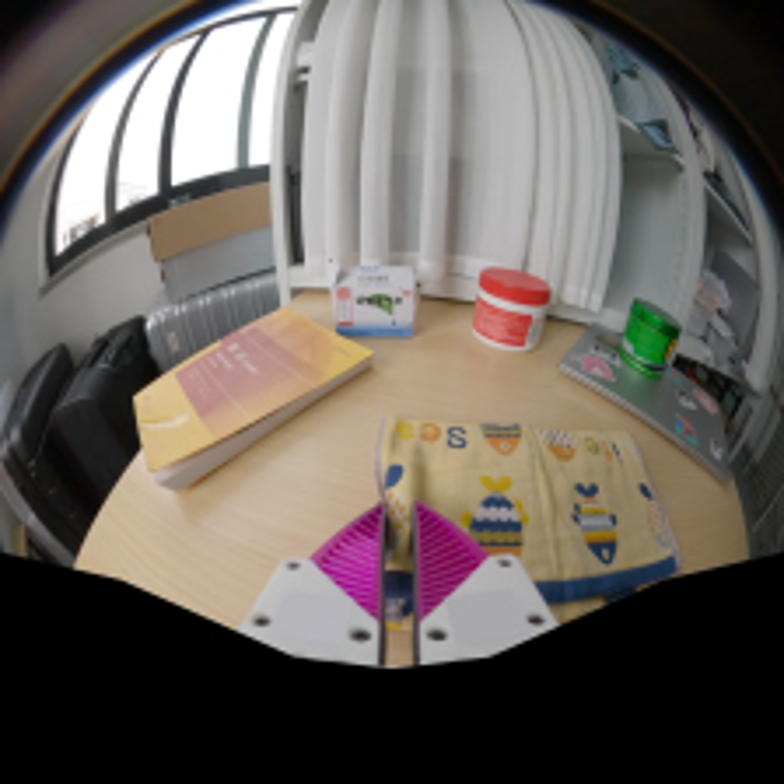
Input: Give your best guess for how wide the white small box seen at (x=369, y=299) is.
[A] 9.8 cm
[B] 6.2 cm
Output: A
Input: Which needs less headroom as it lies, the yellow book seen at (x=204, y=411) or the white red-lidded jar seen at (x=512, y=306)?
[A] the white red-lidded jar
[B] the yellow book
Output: B
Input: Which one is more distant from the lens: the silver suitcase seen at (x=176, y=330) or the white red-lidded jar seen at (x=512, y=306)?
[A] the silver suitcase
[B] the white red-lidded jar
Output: A
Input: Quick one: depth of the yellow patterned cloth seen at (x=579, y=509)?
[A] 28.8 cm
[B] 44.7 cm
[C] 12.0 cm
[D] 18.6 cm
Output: D
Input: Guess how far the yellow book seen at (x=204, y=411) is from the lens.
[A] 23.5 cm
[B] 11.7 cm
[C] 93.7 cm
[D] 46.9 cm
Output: A
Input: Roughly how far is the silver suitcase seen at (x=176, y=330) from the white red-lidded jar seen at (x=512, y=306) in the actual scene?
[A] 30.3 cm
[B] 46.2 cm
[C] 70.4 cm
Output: C
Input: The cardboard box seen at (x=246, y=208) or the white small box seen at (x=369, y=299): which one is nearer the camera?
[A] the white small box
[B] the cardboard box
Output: A
